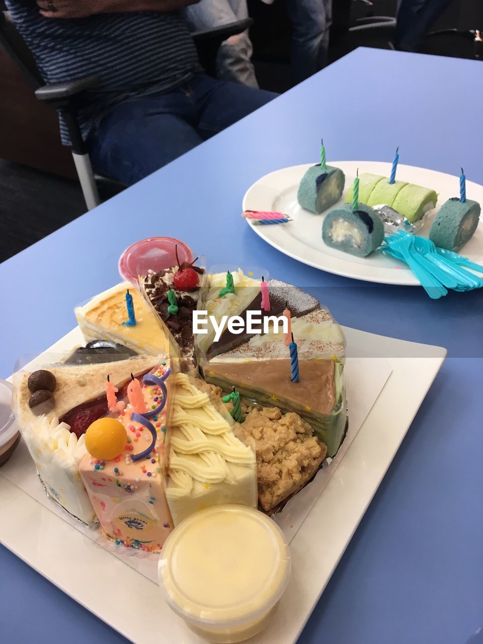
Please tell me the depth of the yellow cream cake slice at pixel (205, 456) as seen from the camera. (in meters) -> 0.549 meters
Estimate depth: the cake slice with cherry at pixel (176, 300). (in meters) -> 0.675 meters
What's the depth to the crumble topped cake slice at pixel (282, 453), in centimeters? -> 56.5 centimeters
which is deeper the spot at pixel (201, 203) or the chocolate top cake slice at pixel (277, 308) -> the spot at pixel (201, 203)
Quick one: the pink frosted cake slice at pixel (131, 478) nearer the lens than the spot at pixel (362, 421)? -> yes
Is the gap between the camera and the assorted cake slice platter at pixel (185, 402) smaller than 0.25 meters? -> no
